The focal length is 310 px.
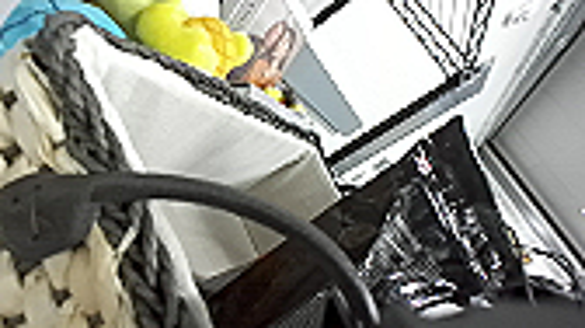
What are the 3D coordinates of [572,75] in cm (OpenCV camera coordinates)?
(182.2, -62.6, 198.6)

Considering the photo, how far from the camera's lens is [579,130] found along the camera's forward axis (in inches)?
86.42

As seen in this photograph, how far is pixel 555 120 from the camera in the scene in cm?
233.8

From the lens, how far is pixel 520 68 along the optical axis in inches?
68.90

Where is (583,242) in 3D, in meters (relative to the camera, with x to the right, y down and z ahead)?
(2.797, 0.662, 2.941)

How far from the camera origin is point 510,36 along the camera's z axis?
140.9 cm

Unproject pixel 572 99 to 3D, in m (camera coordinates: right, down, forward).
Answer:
(1.921, -0.494, 2.093)

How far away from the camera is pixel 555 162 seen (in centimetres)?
262.1

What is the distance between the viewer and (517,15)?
128.8cm

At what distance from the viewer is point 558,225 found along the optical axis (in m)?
3.124

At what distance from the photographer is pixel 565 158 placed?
248.0cm

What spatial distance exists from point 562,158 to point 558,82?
0.761 metres

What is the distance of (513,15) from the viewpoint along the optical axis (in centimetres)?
127.0
